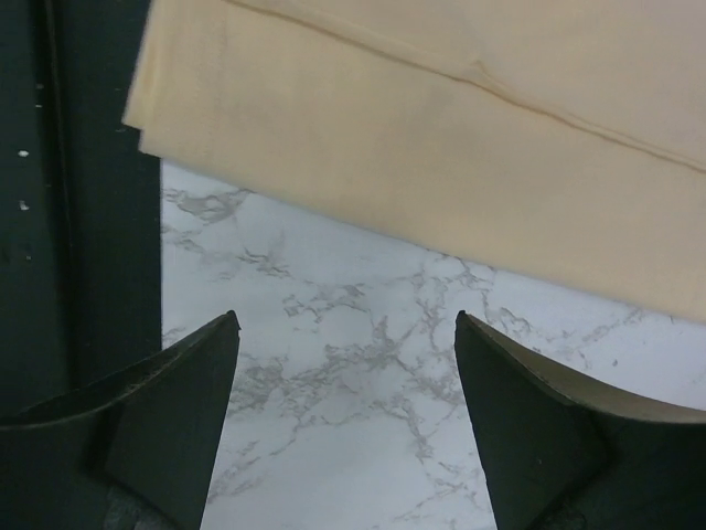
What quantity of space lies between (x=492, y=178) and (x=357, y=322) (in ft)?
0.342

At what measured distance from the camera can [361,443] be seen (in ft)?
0.867

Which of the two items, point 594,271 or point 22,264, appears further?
point 594,271

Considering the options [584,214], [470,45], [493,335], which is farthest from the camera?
[584,214]

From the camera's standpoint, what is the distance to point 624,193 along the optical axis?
0.831ft

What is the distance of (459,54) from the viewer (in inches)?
7.72

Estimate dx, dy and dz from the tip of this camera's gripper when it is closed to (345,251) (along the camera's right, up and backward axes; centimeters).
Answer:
(-0.1, 2.8, -6.5)

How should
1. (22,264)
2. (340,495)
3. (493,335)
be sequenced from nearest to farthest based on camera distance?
(493,335) < (22,264) < (340,495)

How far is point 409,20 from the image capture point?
184 mm

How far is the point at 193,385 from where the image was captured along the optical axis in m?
0.107

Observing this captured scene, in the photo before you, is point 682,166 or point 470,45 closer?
point 470,45

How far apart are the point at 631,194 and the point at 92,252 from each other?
28.8cm

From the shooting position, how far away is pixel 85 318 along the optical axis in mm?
185

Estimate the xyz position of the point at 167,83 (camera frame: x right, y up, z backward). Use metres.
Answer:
(-0.068, 0.067, -0.157)

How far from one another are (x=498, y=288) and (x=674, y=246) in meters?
0.134

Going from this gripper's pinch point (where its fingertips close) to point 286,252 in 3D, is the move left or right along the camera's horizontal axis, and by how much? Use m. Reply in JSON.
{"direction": "left", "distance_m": 0.029}

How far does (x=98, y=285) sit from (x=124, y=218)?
0.103 feet

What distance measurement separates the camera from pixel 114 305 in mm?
187

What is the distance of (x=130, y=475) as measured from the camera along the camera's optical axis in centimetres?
7.7

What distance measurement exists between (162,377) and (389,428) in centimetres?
20.3

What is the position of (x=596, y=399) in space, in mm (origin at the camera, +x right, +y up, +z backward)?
(45, -24, -78)

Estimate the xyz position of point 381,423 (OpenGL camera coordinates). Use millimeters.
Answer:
(18, -96, -264)

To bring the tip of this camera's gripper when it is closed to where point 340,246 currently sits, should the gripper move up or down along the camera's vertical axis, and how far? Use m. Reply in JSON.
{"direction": "up", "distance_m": 0.030}

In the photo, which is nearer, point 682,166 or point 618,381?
point 682,166

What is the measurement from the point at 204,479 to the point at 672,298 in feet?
1.078

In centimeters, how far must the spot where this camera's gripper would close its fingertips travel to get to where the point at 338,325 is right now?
8.0

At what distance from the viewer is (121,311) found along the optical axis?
189mm
